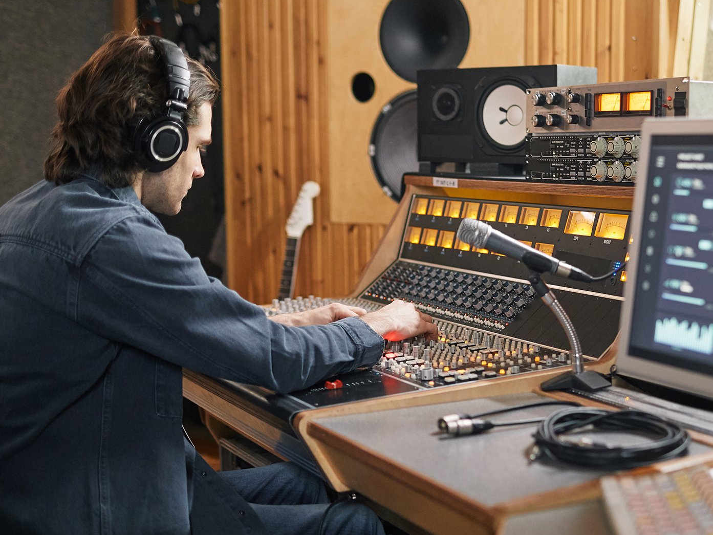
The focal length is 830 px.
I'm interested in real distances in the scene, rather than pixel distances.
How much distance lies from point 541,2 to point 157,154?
1.80 m

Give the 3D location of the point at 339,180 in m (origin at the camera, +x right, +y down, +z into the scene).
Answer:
(-0.07, -0.34, 3.24)

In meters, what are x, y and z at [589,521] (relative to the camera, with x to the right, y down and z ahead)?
(0.26, 0.28, 0.92)

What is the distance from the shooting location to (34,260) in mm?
1195

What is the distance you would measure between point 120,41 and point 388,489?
851 millimetres

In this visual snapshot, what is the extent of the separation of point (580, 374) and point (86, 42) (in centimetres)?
314

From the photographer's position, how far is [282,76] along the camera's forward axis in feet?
11.0

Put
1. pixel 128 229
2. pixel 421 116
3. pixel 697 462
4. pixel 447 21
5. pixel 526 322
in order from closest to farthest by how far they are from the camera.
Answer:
1. pixel 697 462
2. pixel 128 229
3. pixel 526 322
4. pixel 421 116
5. pixel 447 21

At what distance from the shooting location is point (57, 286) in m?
1.18

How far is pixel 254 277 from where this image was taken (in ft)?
11.7

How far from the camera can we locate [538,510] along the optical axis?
0.88 metres

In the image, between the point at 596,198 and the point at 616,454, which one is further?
the point at 596,198

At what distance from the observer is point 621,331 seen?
3.94 feet

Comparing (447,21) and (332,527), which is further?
(447,21)

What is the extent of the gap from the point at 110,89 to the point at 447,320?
0.83m

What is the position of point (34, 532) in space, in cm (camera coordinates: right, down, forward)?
(-47, 39, 120)

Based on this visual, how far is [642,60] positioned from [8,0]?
2.58 m

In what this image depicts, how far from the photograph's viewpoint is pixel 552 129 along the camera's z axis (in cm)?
178

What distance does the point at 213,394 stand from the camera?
5.34 ft

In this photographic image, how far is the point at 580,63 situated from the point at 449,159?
0.78m

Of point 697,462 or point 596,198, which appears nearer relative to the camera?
point 697,462

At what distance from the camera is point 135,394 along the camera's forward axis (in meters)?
1.24

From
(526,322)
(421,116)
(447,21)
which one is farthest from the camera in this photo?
(447,21)
